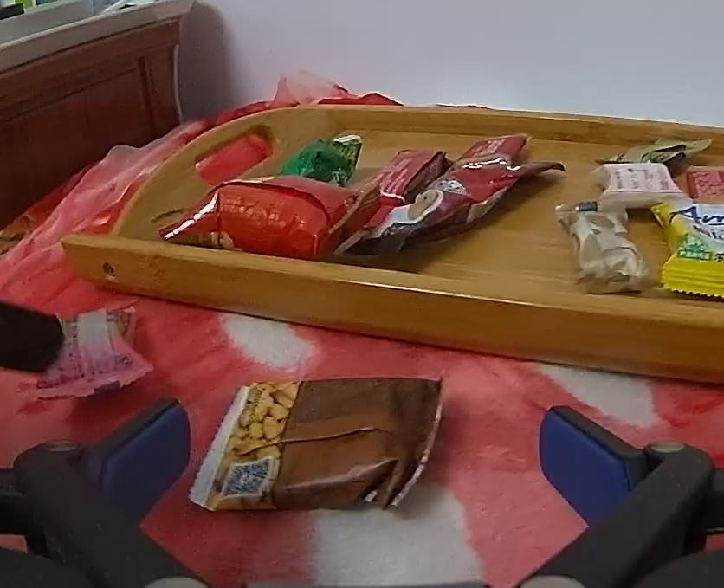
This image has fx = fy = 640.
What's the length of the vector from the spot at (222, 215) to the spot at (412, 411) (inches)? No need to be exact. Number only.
5
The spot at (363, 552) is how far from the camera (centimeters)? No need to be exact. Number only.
17
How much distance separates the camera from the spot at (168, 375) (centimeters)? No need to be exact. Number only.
24
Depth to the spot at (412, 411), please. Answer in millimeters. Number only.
194
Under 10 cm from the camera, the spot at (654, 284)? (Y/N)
N
